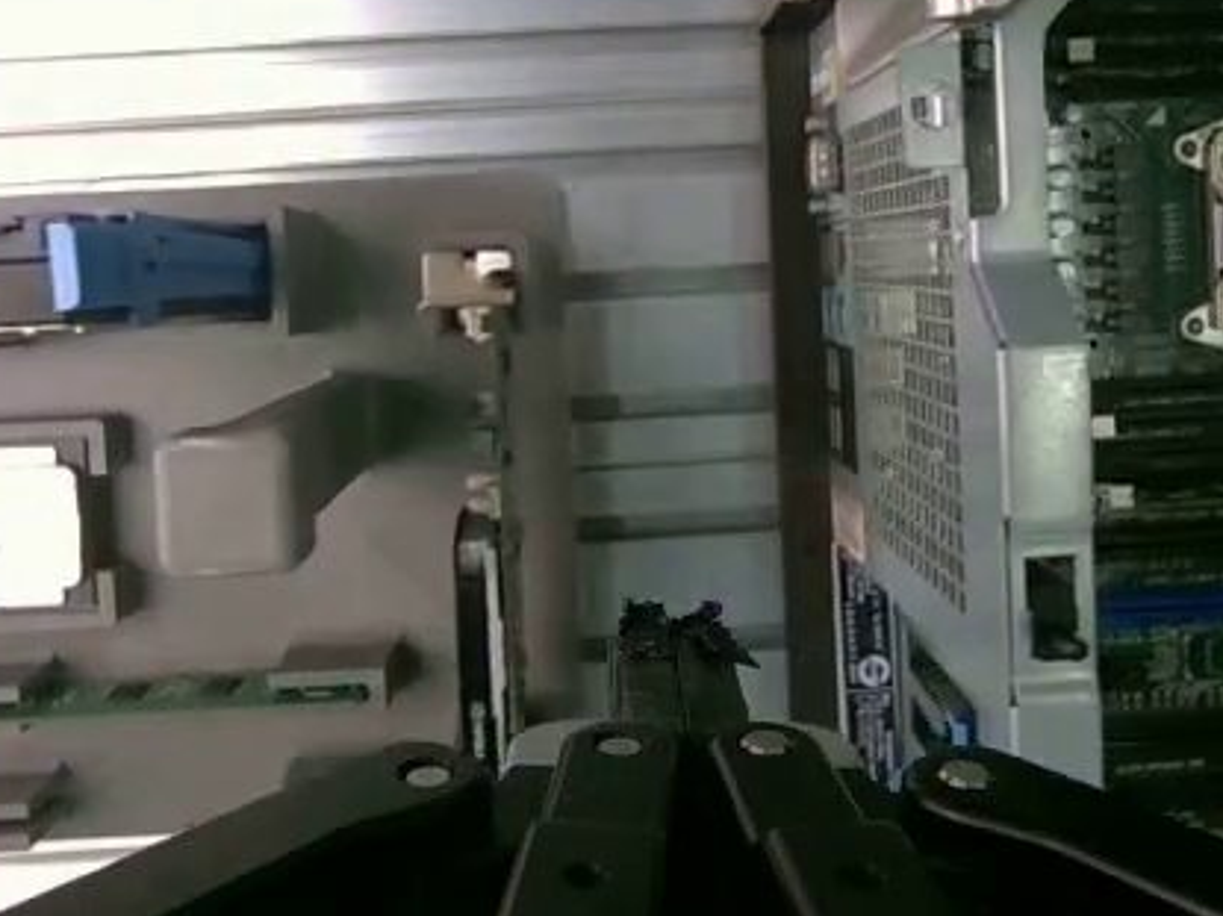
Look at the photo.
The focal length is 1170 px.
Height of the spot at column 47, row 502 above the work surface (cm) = 2.4
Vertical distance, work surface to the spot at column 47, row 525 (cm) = 2.4
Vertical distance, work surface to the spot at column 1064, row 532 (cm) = 16.8
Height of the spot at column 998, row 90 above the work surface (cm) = 15.3
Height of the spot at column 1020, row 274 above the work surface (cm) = 15.6
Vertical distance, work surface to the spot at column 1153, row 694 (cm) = 1.6
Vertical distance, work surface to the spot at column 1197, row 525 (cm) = 1.8
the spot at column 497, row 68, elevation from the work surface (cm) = 0.0
